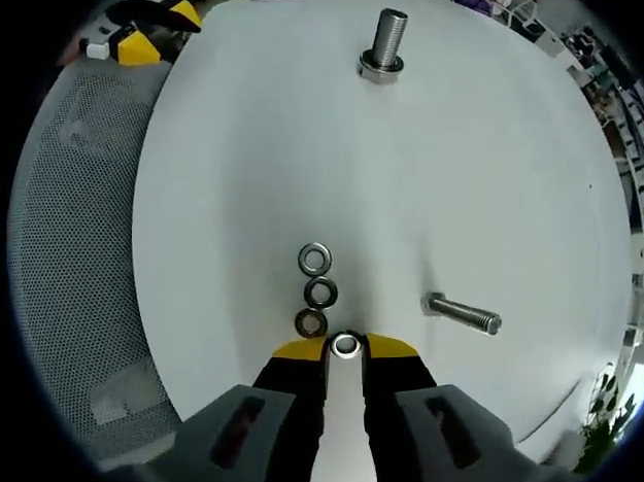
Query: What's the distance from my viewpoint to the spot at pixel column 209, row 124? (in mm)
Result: 143 mm.
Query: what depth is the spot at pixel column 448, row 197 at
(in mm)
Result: 131 mm.
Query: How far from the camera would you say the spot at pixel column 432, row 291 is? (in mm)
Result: 125 mm.
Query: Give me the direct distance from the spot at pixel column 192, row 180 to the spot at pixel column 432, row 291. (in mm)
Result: 186 mm.
